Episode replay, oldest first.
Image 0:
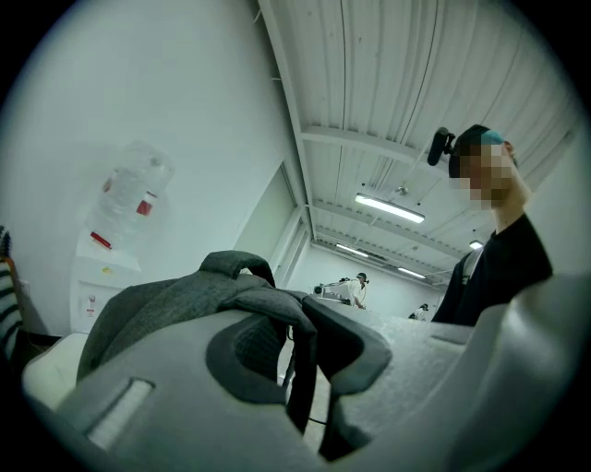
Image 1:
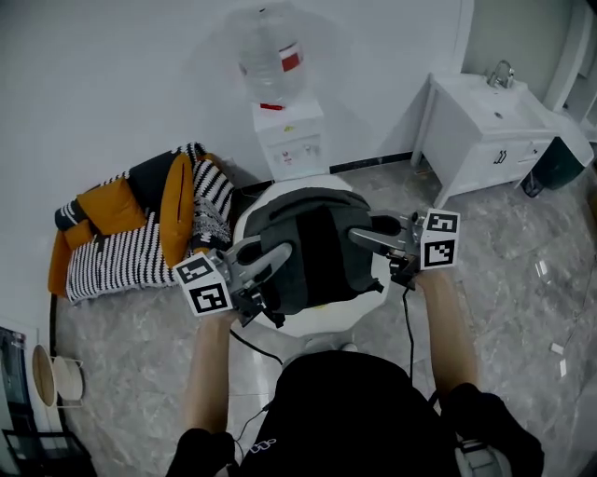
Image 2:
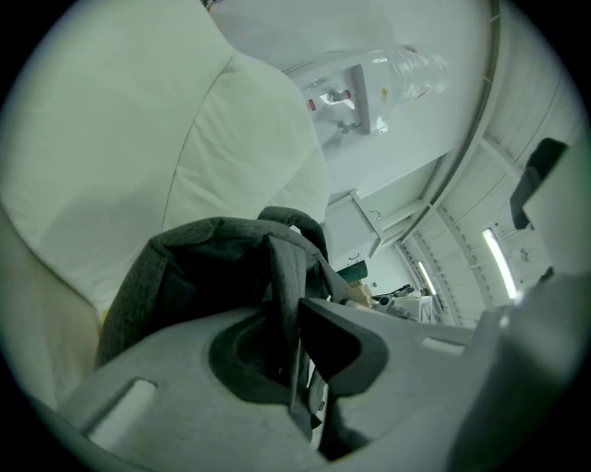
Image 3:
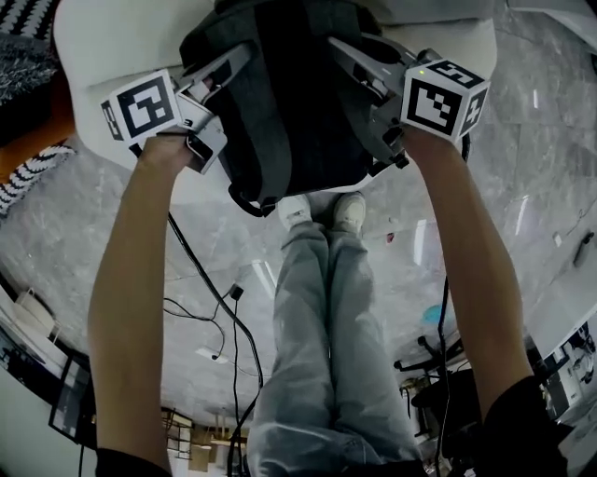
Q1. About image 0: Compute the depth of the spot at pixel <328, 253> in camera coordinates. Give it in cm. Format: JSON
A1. {"estimate_cm": 474}

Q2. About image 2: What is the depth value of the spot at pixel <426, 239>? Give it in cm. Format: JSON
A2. {"estimate_cm": 319}

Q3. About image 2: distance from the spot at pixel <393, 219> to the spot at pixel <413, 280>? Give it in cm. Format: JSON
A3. {"estimate_cm": 296}

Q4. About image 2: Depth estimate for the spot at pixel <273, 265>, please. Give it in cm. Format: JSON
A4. {"estimate_cm": 9}

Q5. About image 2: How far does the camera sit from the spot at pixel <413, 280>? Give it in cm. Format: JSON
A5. {"estimate_cm": 383}

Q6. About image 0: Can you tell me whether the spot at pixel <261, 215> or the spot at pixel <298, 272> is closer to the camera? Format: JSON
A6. {"estimate": "spot at pixel <261, 215>"}

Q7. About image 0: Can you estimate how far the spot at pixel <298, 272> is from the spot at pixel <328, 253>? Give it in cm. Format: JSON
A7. {"estimate_cm": 121}

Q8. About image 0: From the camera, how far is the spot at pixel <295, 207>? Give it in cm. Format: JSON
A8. {"estimate_cm": 339}

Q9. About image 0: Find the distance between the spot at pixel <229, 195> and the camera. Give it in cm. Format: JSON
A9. {"estimate_cm": 123}

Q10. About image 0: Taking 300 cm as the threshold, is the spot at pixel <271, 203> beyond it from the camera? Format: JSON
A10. {"estimate": false}

